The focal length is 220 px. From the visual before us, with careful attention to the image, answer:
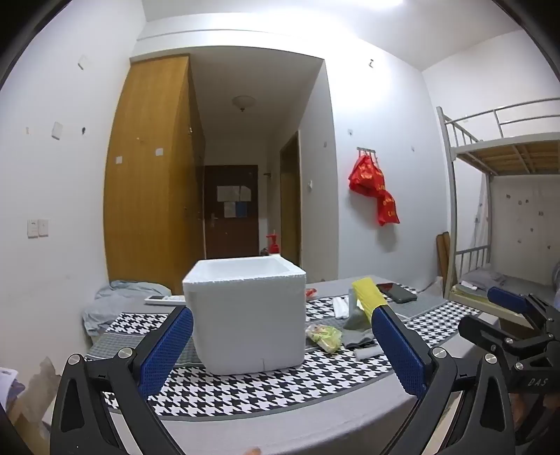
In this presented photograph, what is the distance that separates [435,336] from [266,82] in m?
2.637

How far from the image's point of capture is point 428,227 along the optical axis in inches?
75.56

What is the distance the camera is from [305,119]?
2075 millimetres

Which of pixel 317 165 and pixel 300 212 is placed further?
pixel 300 212

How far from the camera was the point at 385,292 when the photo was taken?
616mm

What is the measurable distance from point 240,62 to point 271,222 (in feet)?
8.788

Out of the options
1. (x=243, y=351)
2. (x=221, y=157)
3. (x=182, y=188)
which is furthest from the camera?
(x=221, y=157)

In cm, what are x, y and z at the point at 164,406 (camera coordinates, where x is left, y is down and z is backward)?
(15.9, 22.1, -19.7)

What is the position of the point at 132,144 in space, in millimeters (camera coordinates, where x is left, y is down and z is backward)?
(1147, -765, -1233)

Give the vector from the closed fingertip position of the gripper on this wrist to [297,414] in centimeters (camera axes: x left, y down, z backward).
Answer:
(-2.0, 18.1, -7.8)

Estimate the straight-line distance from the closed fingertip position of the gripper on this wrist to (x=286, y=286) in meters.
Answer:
0.180

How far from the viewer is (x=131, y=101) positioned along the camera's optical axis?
1161mm

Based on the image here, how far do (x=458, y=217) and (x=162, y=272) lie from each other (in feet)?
9.812

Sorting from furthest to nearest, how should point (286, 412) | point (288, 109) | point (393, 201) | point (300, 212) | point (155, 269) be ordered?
1. point (288, 109)
2. point (300, 212)
3. point (393, 201)
4. point (155, 269)
5. point (286, 412)

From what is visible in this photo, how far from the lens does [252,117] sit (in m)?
2.892

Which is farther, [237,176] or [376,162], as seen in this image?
[237,176]

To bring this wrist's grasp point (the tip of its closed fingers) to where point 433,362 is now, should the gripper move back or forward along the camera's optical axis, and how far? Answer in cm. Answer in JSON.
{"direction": "back", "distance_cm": 7.4}

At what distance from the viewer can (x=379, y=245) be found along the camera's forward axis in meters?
1.738

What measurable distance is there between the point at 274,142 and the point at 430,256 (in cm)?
292.1

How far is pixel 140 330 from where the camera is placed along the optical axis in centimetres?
39.6

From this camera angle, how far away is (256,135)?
12.111 ft

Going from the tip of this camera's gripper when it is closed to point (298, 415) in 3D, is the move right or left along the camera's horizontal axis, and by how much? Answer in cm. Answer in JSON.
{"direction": "right", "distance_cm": 2.2}

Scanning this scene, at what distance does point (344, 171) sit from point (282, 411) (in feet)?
5.437

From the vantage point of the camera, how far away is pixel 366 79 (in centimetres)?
157.5

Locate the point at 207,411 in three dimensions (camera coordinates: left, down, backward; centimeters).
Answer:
(9.7, 21.9, -20.5)

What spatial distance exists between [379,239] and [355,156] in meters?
0.730

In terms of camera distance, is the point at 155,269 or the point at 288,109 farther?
the point at 288,109
